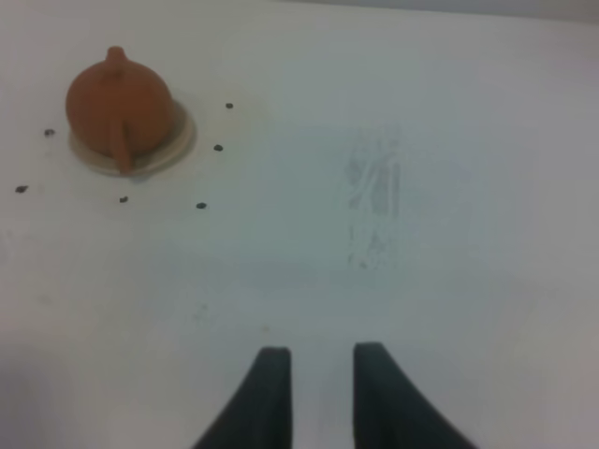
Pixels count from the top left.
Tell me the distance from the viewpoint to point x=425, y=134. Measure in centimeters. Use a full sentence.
Along the camera's viewing axis, point x=425, y=134 is 53.2 cm out.
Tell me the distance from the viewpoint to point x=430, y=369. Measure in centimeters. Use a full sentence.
Along the camera's viewing axis, point x=430, y=369 is 37.9 cm out.
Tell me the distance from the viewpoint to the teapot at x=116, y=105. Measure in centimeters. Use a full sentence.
Along the camera's viewing axis, the teapot at x=116, y=105 is 45.7 cm out.
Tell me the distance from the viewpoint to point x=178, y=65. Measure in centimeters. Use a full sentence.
Along the camera's viewing axis, point x=178, y=65 is 60.0 cm out.
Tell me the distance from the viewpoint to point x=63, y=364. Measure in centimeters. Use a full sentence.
Along the camera's viewing axis, point x=63, y=364 is 38.1 cm out.
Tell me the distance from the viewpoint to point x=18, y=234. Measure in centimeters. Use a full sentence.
Along the camera's viewing axis, point x=18, y=234 is 45.2 cm out.
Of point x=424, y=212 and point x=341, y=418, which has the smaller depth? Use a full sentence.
Of point x=424, y=212 and point x=341, y=418, the lower depth value goes to point x=341, y=418.
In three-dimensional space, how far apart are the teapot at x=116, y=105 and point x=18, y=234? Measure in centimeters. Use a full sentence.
Measured in 3D, the distance from the teapot at x=116, y=105 to point x=18, y=234 is 12.9 cm.
